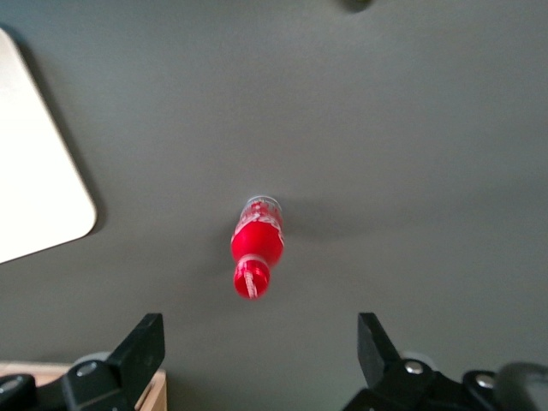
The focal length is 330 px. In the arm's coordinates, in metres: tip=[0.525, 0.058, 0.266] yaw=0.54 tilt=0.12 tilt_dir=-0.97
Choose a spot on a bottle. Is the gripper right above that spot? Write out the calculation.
Bottle: at (258, 239)
Spot straight below the gripper: (266, 218)
Offset right in the picture ≈ -0.007 m
Offset up in the picture ≈ -0.008 m
Picture right, in the arm's axes = (cos(yaw), sin(yaw)) = (cos(0.54), sin(0.54)) = (0.858, 0.514)
Picture up, in the arm's axes = (-sin(yaw), cos(yaw)) = (-0.514, 0.858)
Move = offset right × picture right + offset up × picture up = -0.007 × (0.858, 0.514) + (-0.008) × (-0.514, 0.858) = (-0.002, -0.010) m
New position = tip + move = (0.525, 0.058) + (-0.002, -0.010) = (0.523, 0.048) m
Distance to move = √((-0.002)² + (-0.010)²) = 0.010 m
Lined up (within 0.02 m)? 0.010 < 0.02, so yes
